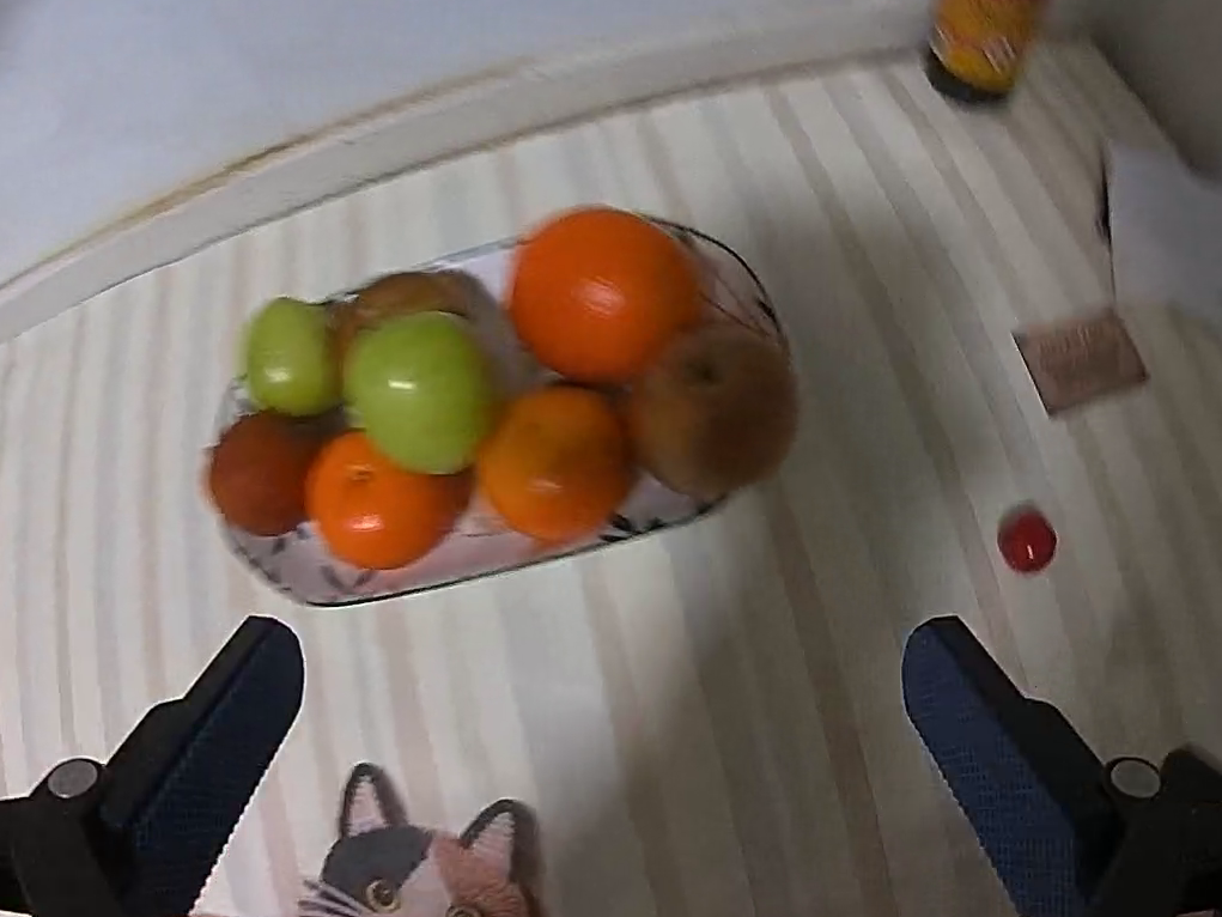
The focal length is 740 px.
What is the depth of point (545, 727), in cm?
28.6
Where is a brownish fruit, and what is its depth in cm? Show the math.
Location: (716, 407)
Endpoints: (662, 482), (771, 342)
Span in pixels = √((771 − 662)² + (482 − 342)²) = 177 px
Real span ≈ 6.2 cm
Distance = focal length × real span / span in pixels = 740 × 6.2 / 177 = 25.9 cm
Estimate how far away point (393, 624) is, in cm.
31.1
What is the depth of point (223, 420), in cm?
33.4
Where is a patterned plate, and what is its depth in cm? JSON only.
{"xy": [297, 564], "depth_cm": 30.7}
